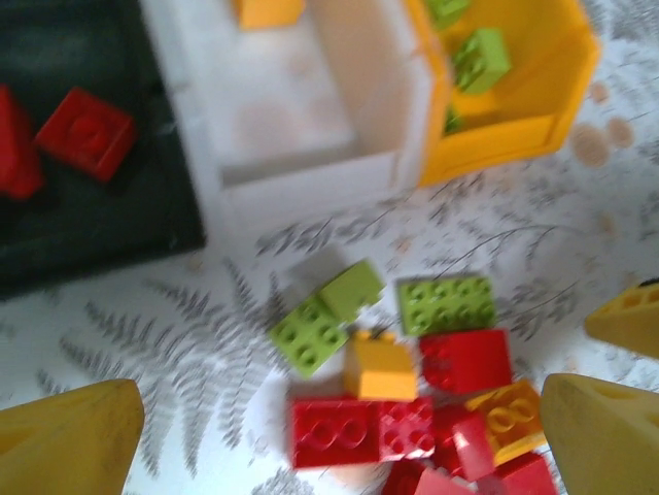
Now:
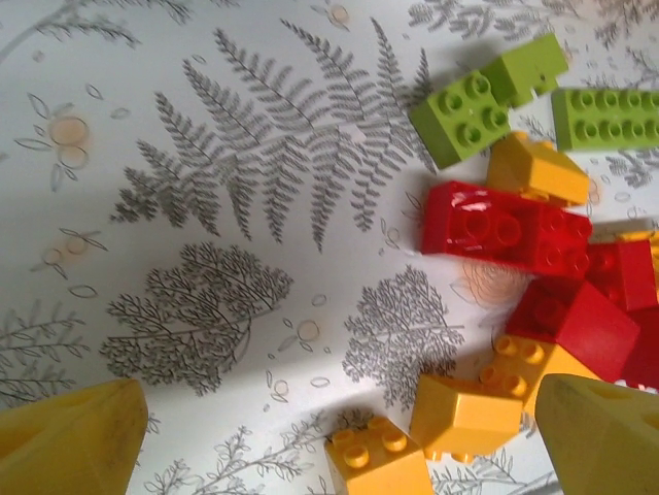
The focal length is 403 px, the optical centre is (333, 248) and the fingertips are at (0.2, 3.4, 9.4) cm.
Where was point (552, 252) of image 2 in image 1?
[396, 440]
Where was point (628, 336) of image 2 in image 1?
out of view
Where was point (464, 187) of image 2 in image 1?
[306, 406]
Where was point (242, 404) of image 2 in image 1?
out of view
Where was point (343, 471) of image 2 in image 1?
out of view
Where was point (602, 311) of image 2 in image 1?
[444, 490]
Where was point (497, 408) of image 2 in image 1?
out of view
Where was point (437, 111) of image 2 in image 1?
[278, 341]
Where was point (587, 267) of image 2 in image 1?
[432, 446]
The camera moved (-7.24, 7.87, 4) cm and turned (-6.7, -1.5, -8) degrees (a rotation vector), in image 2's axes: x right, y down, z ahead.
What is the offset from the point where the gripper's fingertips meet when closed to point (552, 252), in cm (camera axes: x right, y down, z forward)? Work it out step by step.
Same point in image 1: (396, 440)
Lens distortion: small
Without the rotation = (396, 440) rotated by (6.7, 1.5, 8) degrees = (381, 393)
Parallax in x = 381 − 552 = -171 px
Pixels from centre = 381 − 333 = 48 px
Depth = (focal length × move right − pixels from centre × move ahead) ÷ parallax = (403 × (-7.24) − 48 × 4) ÷ (-171) = (-2917.72 − 192) ÷ (-171) = -3109.72 ÷ (-171) = 18.2 cm
Right of the camera = (x − centre x) × depth ÷ focal length = (552 − 333) × 18.2 ÷ 403 = 9.9 cm
Down from the camera = (y − centre y) × depth ÷ focal length = (252 − 248) × 18.2 ÷ 403 = 0.2 cm
From the fingertips = (right, down, depth) − fingertips = (9.9, 0.2, 18.2) − (0.2, 3.4, 9.4) = (9.7, -3.2, 8.8) cm
Between the fingers? no
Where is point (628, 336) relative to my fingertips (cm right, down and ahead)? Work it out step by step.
Same point in image 1: out of view, so can't triangulate
Estimated depth ≈ 17.9 cm
Right of the camera ≈ 13.3 cm
Down from the camera ≈ 4.0 cm
From the fingertips = (right, down, depth) − fingertips = (13.3, 4.0, 17.9) − (0.2, 3.4, 9.4) = (13.1, 0.6, 8.5) cm
Between the fingers? no
